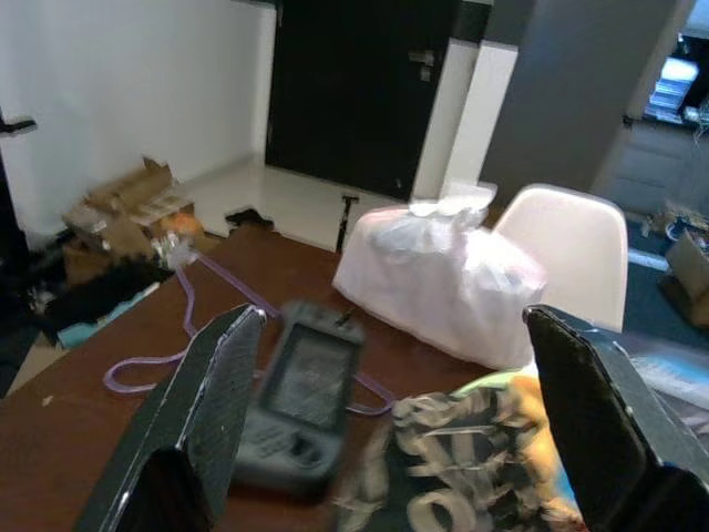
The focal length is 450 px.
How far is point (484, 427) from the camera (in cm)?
28.7
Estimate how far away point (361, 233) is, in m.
0.56
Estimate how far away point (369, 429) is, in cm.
40.4
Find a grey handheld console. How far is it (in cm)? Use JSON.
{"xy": [294, 427], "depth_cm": 35.9}
